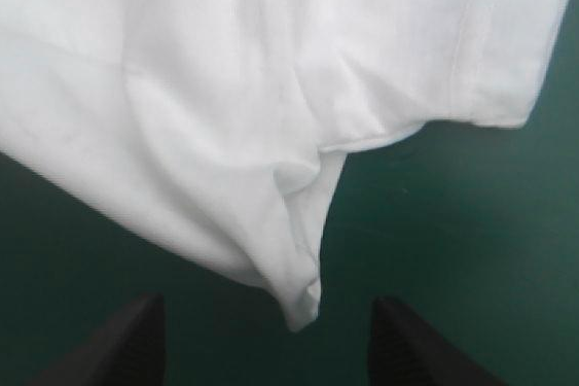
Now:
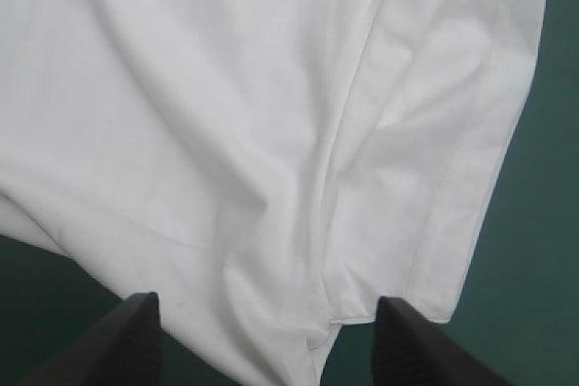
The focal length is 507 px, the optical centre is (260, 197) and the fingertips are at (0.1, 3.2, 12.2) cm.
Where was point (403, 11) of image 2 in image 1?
out of view
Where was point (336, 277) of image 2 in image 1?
[324, 72]
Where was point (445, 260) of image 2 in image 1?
[520, 10]
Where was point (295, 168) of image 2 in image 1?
out of view
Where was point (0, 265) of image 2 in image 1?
out of view
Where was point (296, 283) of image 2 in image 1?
[250, 87]
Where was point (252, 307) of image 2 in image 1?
[184, 137]
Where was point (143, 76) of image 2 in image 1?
out of view
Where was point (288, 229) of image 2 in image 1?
out of view
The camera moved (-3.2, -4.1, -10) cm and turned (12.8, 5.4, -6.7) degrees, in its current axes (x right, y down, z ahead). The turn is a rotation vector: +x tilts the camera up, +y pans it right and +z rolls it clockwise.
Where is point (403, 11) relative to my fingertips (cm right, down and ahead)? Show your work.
In image 1: out of view, so can't triangulate
Estimated depth ≈ 25.1 cm
Right of the camera = (x - centre x) * depth / focal length = (403 - 260) * 25.1 / 507 = 7.1 cm
Down from the camera = (y - centre y) * depth / focal length = (11 - 197) * 25.1 / 507 = -9.2 cm
From the fingertips = (right, down, depth) - fingertips = (7.1, -9.2, 25.1) - (0.1, 3.2, 12.2) = (7.0, -12.4, 12.9) cm
Between the fingers? no
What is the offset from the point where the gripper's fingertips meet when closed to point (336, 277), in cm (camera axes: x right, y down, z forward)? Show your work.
In image 1: (324, 72)
Lens distortion: small
Without the rotation = (324, 72) rotated by (-12.8, -5.4, 6.7) degrees = (282, 193)
Parallax in y = 193 - 277 = -84 px
Pixels from centre = 193 - 197 = -4 px
Depth = (focal length * move down - pixels from centre * move ahead) / parallax = (507 * (-4.1) - (-4) * (-10)) / (-84) = (-2078.7 - 40) / (-84) = -2118.7 / (-84) = 25.2 cm
Right of the camera = (x - centre x) * depth / focal length = (336 - 260) * 25.2 / 507 = 3.8 cm
Down from the camera = (y - centre y) * depth / focal length = (277 - 197) * 25.2 / 507 = 4.0 cm
From the fingertips = (right, down, depth) - fingertips = (3.8, 4.0, 25.2) - (0.1, 3.2, 12.2) = (3.7, 0.8, 13.0) cm
Between the fingers? no
